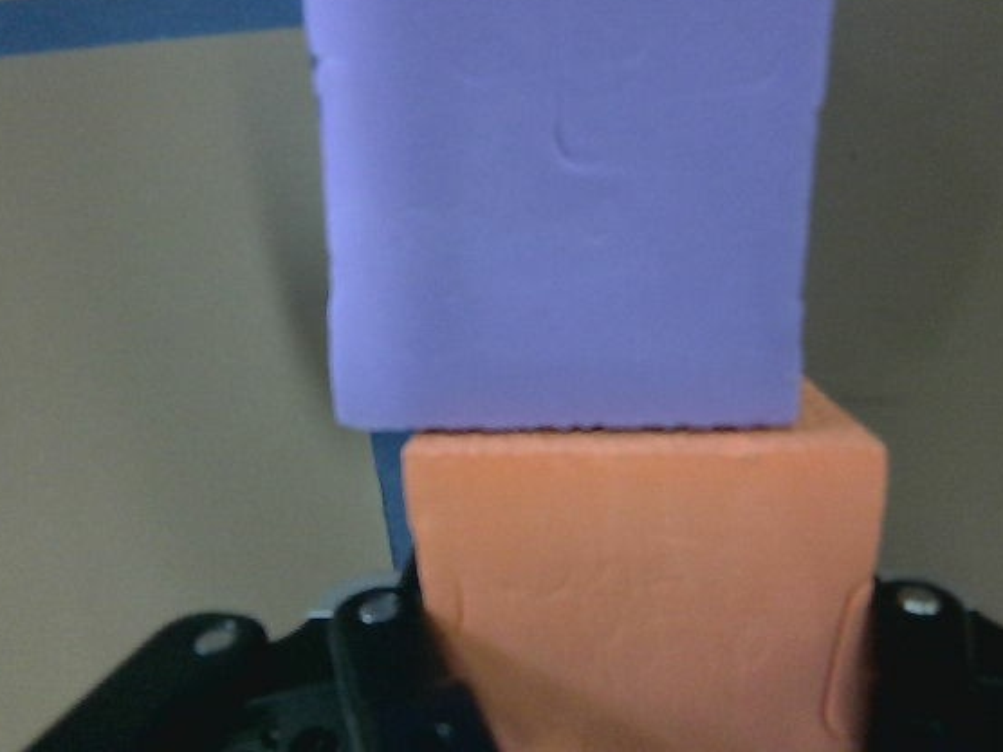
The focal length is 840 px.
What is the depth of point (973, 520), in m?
0.176
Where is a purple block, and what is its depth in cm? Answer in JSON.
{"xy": [567, 159], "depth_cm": 9.6}
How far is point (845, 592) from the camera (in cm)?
10.5
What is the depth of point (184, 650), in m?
0.100
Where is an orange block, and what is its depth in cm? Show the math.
Pixel: (639, 581)
Opposite edges: (419, 567), (875, 567)
Size in the image = 875 - 419 = 456 px
Physical size ≈ 5.6 cm
Depth = focal length · physical size / size in the image = 840 · 5.6 / 456 = 10.3 cm
